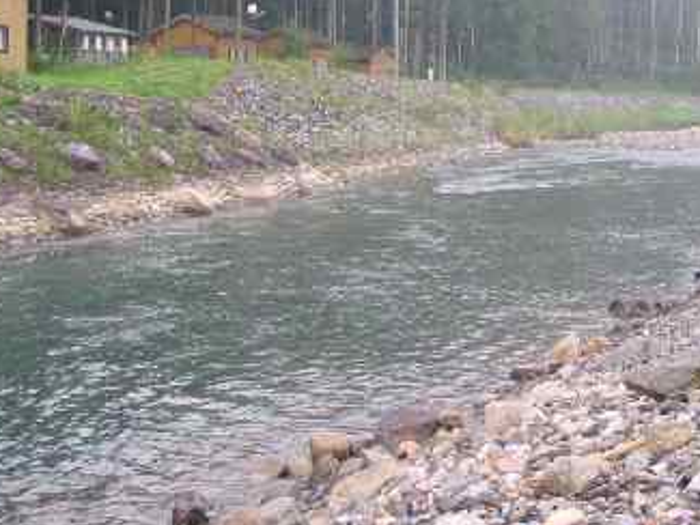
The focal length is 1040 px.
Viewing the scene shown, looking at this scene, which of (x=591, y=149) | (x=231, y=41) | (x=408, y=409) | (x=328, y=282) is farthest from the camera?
(x=231, y=41)

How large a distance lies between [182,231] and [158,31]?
43.9 metres

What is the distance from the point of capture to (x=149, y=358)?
13233 mm

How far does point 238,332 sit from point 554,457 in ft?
25.6

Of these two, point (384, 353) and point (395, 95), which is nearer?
point (384, 353)

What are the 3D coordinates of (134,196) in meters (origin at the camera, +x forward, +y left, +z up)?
(26.02, 5.14, 1.62)

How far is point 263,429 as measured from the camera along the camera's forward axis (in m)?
10.6

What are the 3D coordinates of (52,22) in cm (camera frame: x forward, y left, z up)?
(5816, 1600, 1309)

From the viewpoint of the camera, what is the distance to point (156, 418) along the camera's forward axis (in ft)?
36.0

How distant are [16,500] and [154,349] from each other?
4.68 meters

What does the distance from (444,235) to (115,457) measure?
13500 mm

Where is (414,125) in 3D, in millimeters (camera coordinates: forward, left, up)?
(47734, -2953, 6283)

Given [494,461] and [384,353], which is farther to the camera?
[384,353]

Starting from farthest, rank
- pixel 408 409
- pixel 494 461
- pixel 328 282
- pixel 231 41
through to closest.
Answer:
1. pixel 231 41
2. pixel 328 282
3. pixel 408 409
4. pixel 494 461

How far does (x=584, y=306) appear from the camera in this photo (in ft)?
51.3

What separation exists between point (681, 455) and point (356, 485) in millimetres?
2711

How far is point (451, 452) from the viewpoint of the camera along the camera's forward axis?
8438 mm

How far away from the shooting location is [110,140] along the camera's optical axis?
1135 inches

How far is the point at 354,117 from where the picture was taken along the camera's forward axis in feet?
146

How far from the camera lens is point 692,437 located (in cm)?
656

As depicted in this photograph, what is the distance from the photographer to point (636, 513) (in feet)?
18.7

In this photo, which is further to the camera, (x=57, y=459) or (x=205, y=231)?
(x=205, y=231)

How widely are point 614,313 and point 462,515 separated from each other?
864 centimetres
